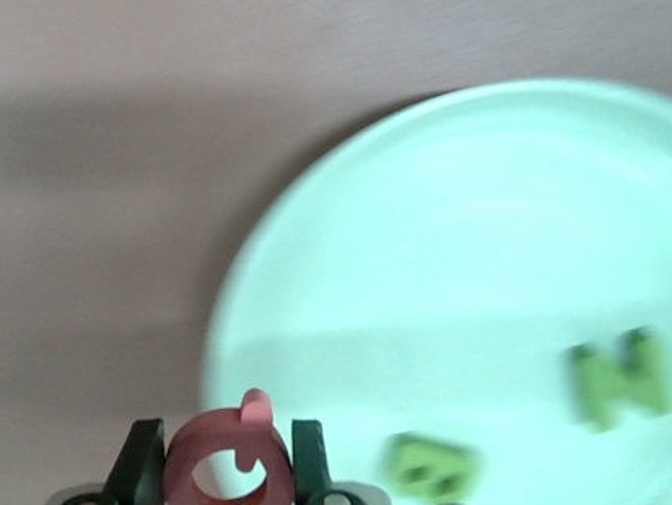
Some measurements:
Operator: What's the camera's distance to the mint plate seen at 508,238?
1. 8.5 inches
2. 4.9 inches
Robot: 1
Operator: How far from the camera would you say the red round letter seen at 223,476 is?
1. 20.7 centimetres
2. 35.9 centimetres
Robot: 1
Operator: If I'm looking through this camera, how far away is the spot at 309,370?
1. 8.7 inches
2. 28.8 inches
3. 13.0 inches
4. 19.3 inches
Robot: 1
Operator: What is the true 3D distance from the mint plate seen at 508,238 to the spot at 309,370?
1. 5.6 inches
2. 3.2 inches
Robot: 2
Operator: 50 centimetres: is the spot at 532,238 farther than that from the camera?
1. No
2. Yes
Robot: 1
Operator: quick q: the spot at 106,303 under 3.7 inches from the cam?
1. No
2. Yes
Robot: 1
